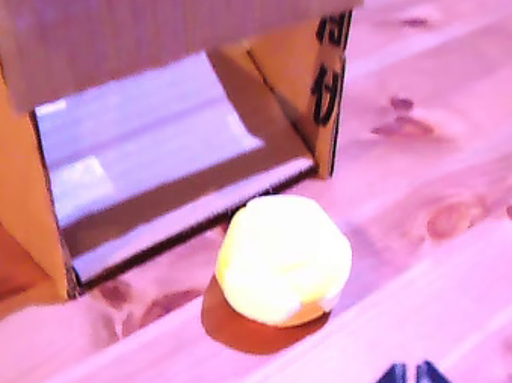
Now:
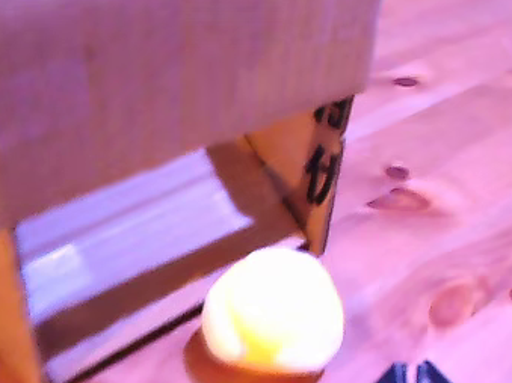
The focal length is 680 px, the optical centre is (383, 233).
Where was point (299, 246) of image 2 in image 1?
[308, 168]
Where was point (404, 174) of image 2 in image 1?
[408, 104]
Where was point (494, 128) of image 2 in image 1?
[501, 64]
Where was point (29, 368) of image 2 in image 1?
[56, 260]
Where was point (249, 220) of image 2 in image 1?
[259, 142]
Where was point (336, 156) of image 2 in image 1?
[337, 74]
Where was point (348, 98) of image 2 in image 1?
[345, 13]
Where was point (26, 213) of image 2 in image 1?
[45, 98]
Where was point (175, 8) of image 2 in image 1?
out of view
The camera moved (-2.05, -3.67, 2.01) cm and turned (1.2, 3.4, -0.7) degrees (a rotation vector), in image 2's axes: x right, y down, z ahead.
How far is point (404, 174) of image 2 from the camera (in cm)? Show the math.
Match in image 1: (408, 104)
Lens distortion: small
Without the rotation = (408, 104) rotated by (-1.2, -3.4, 0.7) degrees = (369, 119)
Shift in y = 119 - 174 = -55 px
Pixels from centre = 119 - 233 = -114 px
Depth = (focal length * move down - pixels from centre * move ahead) / shift = (680 * (-3.67) - (-114) * 2.01) / (-55) = (-2495.6 - (-229.14)) / (-55) = -2266.46 / (-55) = 41.2 cm
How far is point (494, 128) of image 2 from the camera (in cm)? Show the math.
Match in image 1: (501, 64)
Lens distortion: small
Without the rotation = (501, 64) rotated by (-1.2, -3.4, 0.7) degrees = (461, 82)
Shift in y = 82 - 128 = -46 px
Pixels from centre = 82 - 233 = -151 px
Depth = (focal length * move down - pixels from centre * move ahead) / shift = (680 * (-3.67) - (-151) * 2.01) / (-46) = (-2495.6 - (-303.51)) / (-46) = -2192.09 / (-46) = 47.7 cm
